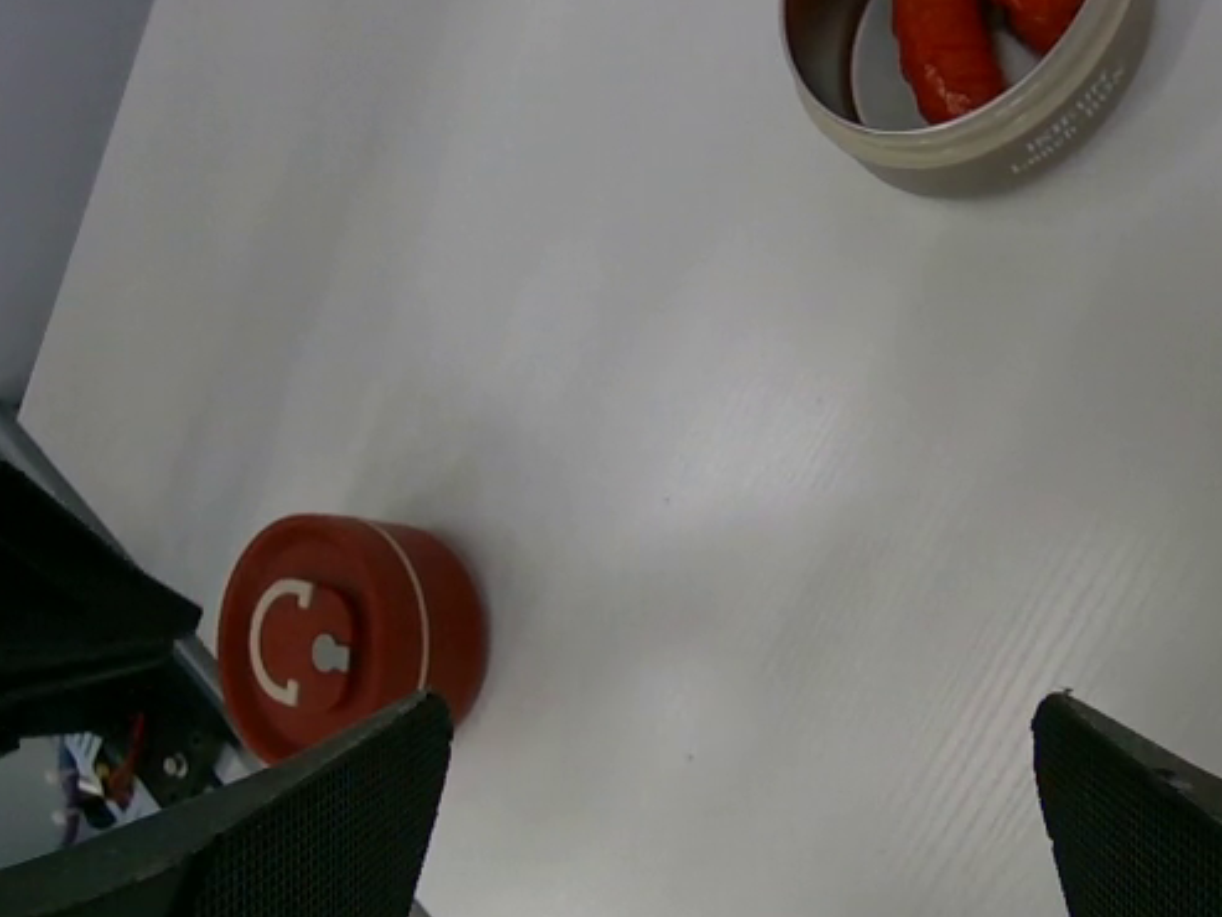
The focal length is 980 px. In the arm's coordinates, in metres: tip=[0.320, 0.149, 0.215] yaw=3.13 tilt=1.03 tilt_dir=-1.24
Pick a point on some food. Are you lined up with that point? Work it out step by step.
Food: at (938, 13)
Going straight down, the gripper lands at: (1034, 678)
Error right in the picture: about -0.019 m
Error up in the picture: about 0.219 m
Picture right, in the arm's axes = (cos(yaw), sin(yaw)) = (cos(3.13), sin(3.13)) = (-1.000, 0.012)
Picture up, in the arm's axes = (-sin(yaw), cos(yaw)) = (-0.012, -1.000)
Move = error right * picture right + error up * picture up = -0.019 * (-1.000, 0.012) + 0.219 * (-0.012, -1.000) = (0.016, -0.219) m
Target = tip + move = (0.320, 0.149) + (0.016, -0.219) = (0.336, -0.070) m
Distance to move = sqrt(0.016^2 + (-0.219)^2) = 0.220 m
Lined up (within 0.02 m)? 0.220 >= 0.02, so no
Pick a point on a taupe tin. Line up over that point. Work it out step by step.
Taupe tin: at (853, 92)
Going straight down, the gripper lands at: (1034, 678)
Error right in the picture: about -0.060 m
Error up in the picture: about 0.215 m
Picture right, in the arm's axes = (cos(yaw), sin(yaw)) = (cos(3.13), sin(3.13)) = (-1.000, 0.012)
Picture up, in the arm's axes = (-sin(yaw), cos(yaw)) = (-0.012, -1.000)
Move = error right * picture right + error up * picture up = -0.060 * (-1.000, 0.012) + 0.215 * (-0.012, -1.000) = (0.057, -0.216) m
Target = tip + move = (0.320, 0.149) + (0.057, -0.216) = (0.377, -0.067) m
Distance to move = sqrt(0.057^2 + (-0.216)^2) = 0.223 m
Lined up before moving (within 0.02 m)? 0.223 >= 0.02, so no
